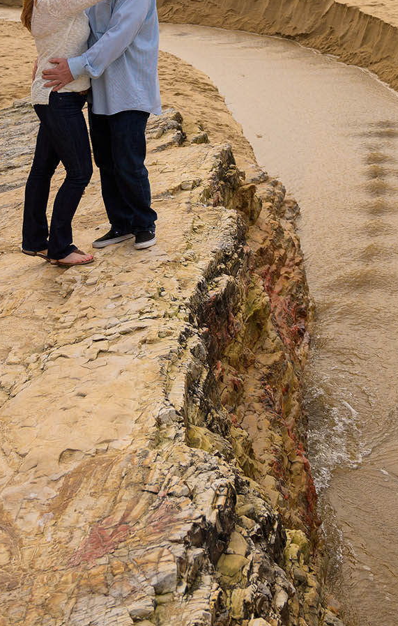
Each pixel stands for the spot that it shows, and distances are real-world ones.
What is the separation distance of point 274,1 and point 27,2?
10708mm

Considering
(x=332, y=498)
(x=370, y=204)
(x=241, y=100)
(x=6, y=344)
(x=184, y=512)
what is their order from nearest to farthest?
1. (x=184, y=512)
2. (x=6, y=344)
3. (x=332, y=498)
4. (x=370, y=204)
5. (x=241, y=100)

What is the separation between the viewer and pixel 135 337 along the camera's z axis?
107 inches

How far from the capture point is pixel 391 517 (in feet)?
11.5

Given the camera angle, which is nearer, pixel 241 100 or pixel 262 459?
pixel 262 459

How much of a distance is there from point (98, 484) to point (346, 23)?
409 inches

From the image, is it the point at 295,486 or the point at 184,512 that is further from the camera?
the point at 295,486

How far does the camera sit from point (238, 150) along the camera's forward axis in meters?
6.75

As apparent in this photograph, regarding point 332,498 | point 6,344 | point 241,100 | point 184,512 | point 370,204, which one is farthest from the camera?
point 241,100

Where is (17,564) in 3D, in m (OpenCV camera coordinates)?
(-0.43, 0.59, 1.91)

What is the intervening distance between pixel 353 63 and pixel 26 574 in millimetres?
9800

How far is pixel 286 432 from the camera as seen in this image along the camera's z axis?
11.4 ft

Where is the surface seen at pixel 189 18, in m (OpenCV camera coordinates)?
(-0.17, -5.49, 13.64)

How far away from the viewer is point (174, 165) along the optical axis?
443cm

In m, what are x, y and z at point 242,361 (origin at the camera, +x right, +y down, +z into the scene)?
(0.20, 0.21, 3.46)

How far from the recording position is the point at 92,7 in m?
2.97

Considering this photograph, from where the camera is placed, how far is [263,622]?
1.89m

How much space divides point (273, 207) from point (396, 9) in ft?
22.6

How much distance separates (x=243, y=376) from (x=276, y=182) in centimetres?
281

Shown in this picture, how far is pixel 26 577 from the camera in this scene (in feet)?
6.16

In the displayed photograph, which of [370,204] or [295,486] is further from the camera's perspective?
[370,204]

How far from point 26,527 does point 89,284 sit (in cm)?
130

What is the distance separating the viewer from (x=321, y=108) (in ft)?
28.3
